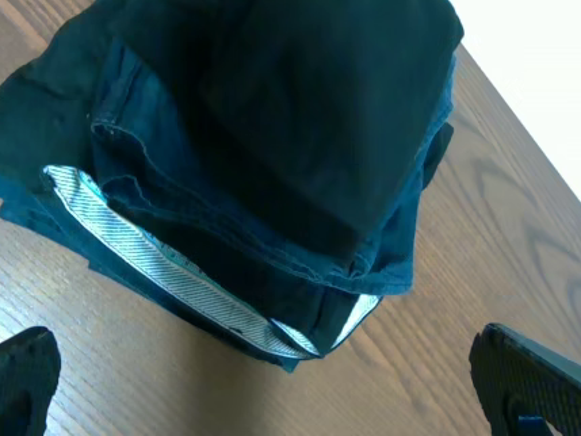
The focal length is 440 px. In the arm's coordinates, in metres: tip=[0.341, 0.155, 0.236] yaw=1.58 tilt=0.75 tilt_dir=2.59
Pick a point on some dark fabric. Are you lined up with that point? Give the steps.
Dark fabric: pixel (298, 52)
Spot straight below the gripper: (112, 286)
Gap right in the image ≈ 0.069 m
Gap up in the image ≈ 0.131 m
Image right, in the arm's axes = (cos(yaw), sin(yaw)) = (cos(1.58), sin(1.58)) = (-0.009, 1.000)
Image up, in the arm's axes = (-sin(yaw), cos(yaw)) = (-1.000, -0.009)
Move = gap right * image right + gap up * image up = 0.069 * (-0.009, 1.000) + 0.131 * (-1.000, -0.009) = (-0.132, 0.068) m
Target = tip + move = (0.341, 0.155) + (-0.132, 0.068) = (0.209, 0.223) m
Length of the move = sqrt((-0.132)^2 + 0.068^2) = 0.148 m
Lined up (within 0.02 m)? 0.148 >= 0.02, so no
